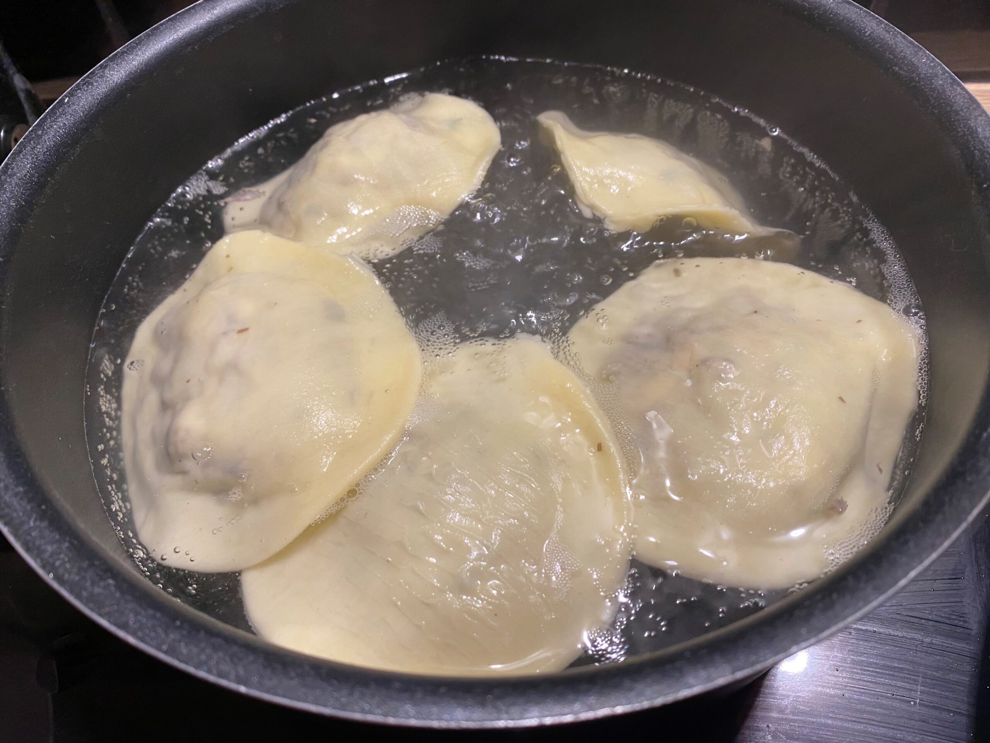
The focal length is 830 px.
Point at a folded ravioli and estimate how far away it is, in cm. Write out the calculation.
Pixel: (464, 533)
Opposite edges: (304, 652), (604, 423)
Size in the image = sqrt((604 - 304)**2 + (652 - 423)**2) = 377 px
Actual size ~ 9.0 cm
Distance = focal length * actual size / size in the image = 830 * 9.0 / 377 = 19.8 cm
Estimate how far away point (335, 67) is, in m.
0.286
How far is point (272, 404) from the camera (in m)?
0.208
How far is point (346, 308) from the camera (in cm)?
23.2
